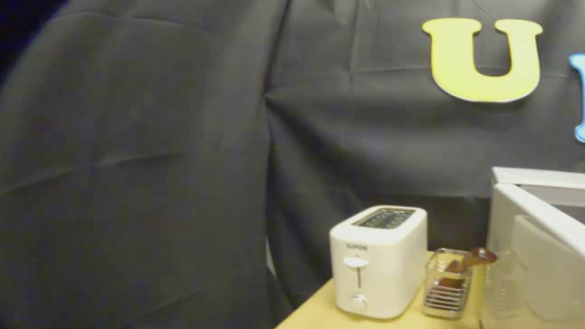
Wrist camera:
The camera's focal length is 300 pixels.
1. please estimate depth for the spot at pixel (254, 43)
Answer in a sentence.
Along the camera's viewing axis, the spot at pixel (254, 43) is 87.6 cm out.
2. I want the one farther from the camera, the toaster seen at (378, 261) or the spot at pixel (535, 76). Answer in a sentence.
Of the toaster seen at (378, 261) and the spot at pixel (535, 76), the one sitting further away is the spot at pixel (535, 76).
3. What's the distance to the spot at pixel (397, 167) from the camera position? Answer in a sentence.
The estimated depth of the spot at pixel (397, 167) from the camera is 71.9 cm.
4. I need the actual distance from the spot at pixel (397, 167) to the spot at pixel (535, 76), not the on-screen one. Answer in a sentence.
The real-world distance between the spot at pixel (397, 167) and the spot at pixel (535, 76) is approximately 48.3 cm.
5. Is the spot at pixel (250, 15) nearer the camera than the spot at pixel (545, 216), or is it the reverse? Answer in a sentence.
Looking at the spot at pixel (250, 15) and the spot at pixel (545, 216), the camera sits closer to the spot at pixel (545, 216).
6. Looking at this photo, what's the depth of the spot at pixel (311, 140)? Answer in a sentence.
Measured from the camera, the spot at pixel (311, 140) is 84.9 cm away.
